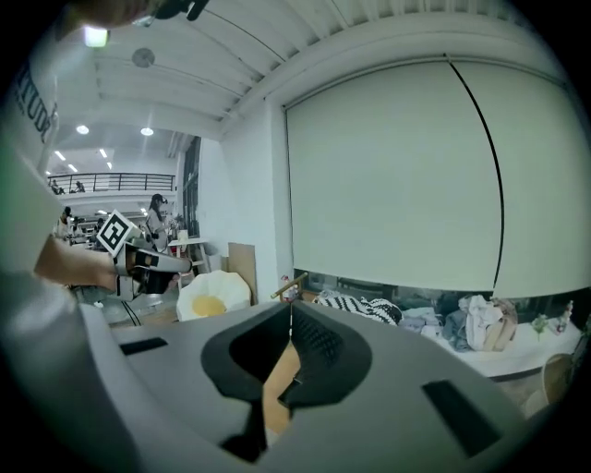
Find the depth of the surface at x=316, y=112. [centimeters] 109.6 centimeters
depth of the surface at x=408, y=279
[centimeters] 80.6 centimeters
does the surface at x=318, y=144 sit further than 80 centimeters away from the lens yes
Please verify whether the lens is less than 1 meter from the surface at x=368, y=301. yes
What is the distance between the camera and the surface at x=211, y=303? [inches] 55.1 inches
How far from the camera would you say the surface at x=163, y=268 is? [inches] 7.7 inches
